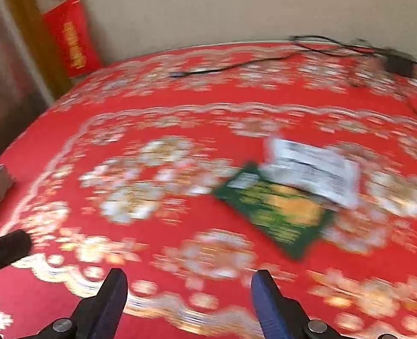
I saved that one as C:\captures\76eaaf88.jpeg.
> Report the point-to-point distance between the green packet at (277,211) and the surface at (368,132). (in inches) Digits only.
6.6
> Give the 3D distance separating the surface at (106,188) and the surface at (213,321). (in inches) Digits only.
7.2
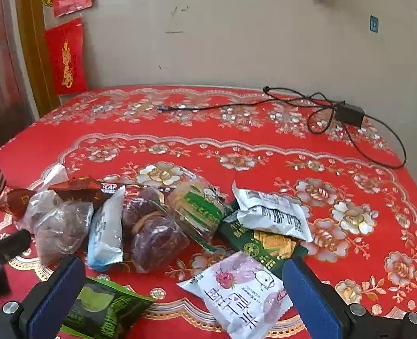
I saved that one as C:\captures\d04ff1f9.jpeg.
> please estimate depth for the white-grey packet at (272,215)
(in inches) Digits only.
8.1
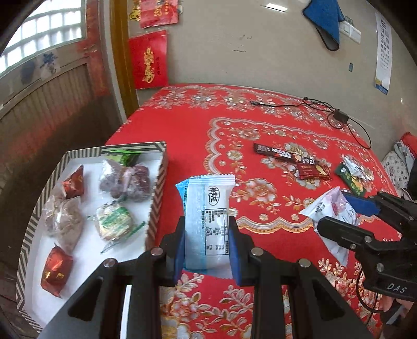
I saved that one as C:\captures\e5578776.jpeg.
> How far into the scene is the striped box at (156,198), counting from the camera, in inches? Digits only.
7.0
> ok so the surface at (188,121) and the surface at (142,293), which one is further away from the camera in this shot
surface at (188,121)
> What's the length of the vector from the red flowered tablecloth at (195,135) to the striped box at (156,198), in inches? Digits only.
6.9
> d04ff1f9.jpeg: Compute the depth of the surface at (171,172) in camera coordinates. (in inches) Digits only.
12.1
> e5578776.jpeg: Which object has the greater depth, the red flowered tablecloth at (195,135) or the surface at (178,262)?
red flowered tablecloth at (195,135)
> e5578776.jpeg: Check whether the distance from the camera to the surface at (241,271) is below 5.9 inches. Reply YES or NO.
YES
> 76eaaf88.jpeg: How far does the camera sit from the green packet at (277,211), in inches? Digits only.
7.6
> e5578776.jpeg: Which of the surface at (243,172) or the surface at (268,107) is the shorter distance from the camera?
surface at (243,172)
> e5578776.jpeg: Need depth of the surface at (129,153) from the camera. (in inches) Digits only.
9.2
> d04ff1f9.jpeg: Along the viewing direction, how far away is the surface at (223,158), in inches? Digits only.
13.2
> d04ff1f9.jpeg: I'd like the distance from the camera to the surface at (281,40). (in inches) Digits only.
21.4
